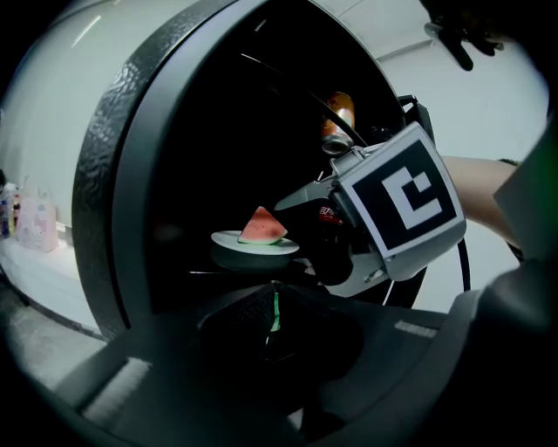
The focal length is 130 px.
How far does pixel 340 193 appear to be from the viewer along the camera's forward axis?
109mm

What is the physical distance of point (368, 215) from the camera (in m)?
0.080

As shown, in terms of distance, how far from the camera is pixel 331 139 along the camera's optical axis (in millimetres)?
178

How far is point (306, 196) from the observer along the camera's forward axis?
0.149 metres

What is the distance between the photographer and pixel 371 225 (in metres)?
0.080

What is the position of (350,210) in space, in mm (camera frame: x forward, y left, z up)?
(106, -63, 8)

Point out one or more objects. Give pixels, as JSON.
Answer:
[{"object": "plate", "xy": [258, 250]}, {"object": "dark fridge", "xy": [121, 175]}]

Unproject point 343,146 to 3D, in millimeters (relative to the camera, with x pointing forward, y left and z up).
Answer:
(183, -105, 119)

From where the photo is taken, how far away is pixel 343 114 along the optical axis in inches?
6.74

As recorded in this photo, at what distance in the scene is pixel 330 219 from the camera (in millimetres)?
239

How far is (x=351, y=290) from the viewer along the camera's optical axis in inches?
4.43
